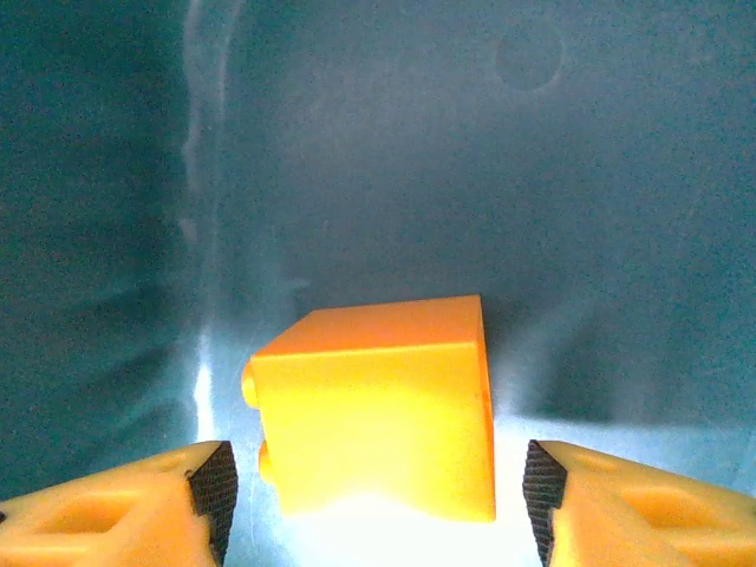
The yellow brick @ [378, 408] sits 2.3 centimeters from the gripper's fingertips.
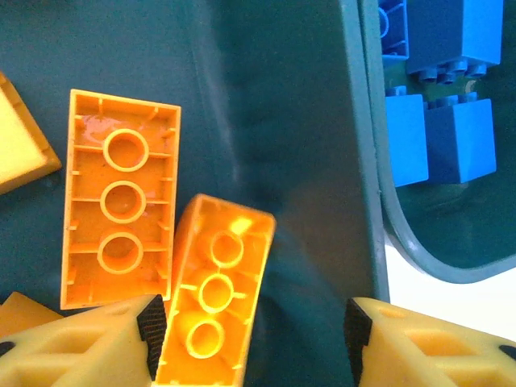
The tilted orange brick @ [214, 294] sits 2.2 centimeters from the gripper's fingertips.
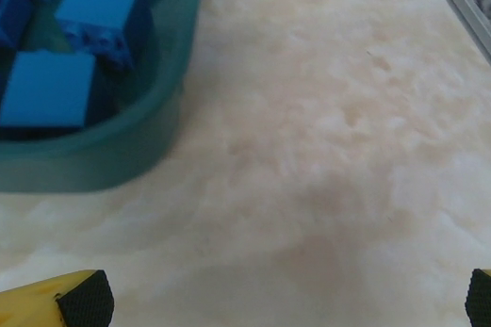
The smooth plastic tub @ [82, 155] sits 8.4 centimeters from the gripper's fingertips.
